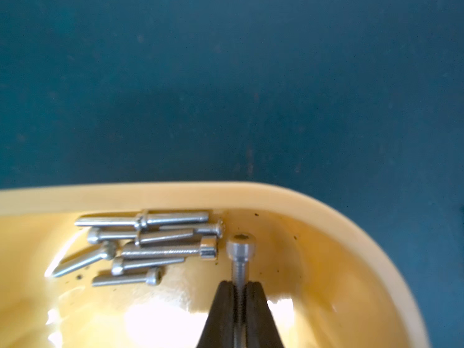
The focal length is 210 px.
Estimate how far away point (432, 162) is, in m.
0.121
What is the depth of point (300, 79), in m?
0.120
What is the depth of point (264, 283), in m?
0.118
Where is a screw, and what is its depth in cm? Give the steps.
Location: (105, 252)
Endpoints: (54, 277), (116, 246)
Apparent span = √((116 - 54)² + (277 - 246)²) = 69 px
True span ≈ 3.8 cm
Depth = focal length × true span / apparent span = 210 × 3.8 / 69 = 11.6 cm
